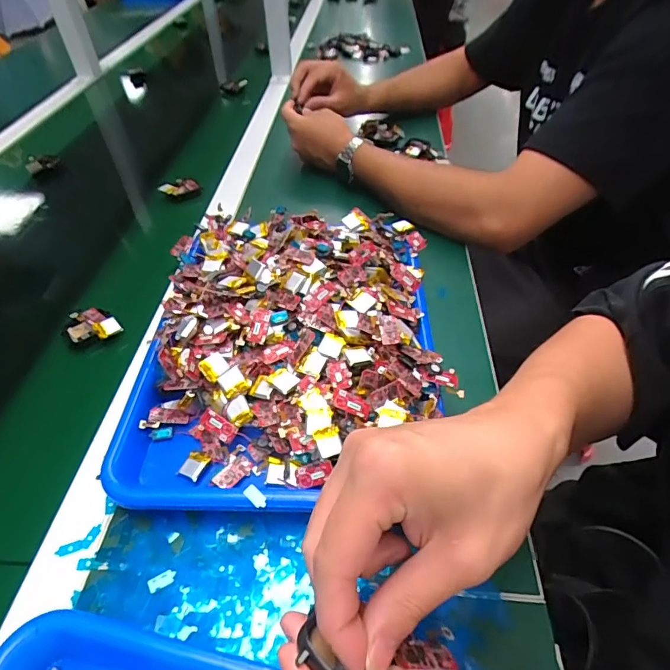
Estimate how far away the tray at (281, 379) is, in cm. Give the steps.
Endpoints: (132, 390), (461, 393)
Real span ≈ 30.1 cm
Span in the image = √((461 - 132)² + (393 - 390)²) = 329 px
Focal length ≈ 450 px
Distance = focal length × real span / span in the image = 450 × 30.1 / 329 = 41.2 cm
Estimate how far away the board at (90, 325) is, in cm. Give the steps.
Endpoints: (65, 331), (119, 322)
Real span ≈ 5.6 cm
Span in the image = √((119 - 65)² + (331 - 322)²) = 55 px
Distance = focal length × real span / span in the image = 450 × 5.6 / 55 = 45.8 cm
